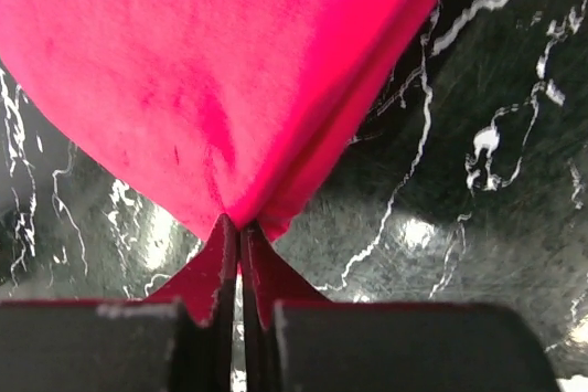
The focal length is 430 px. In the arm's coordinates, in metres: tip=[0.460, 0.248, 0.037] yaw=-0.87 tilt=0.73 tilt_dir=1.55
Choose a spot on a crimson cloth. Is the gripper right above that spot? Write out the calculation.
Crimson cloth: at (209, 40)
Where the gripper would land: (276, 193)
Gap right in the image ≈ -0.011 m
Gap up in the image ≈ 0.059 m
Image right, in the arm's axes = (cos(yaw), sin(yaw)) = (cos(-0.87), sin(-0.87)) = (0.645, -0.764)
Image up, in the arm's axes = (-sin(yaw), cos(yaw)) = (0.764, 0.645)
Move = gap right × image right + gap up × image up = -0.011 × (0.645, -0.764) + 0.059 × (0.764, 0.645) = (0.038, 0.046) m
New position = tip + move = (0.460, 0.248) + (0.038, 0.046) = (0.498, 0.294) m
Length of the move = √(0.038² + 0.046²) = 0.060 m
Lined up (within 0.02 m)? 0.060 ≥ 0.02, so no
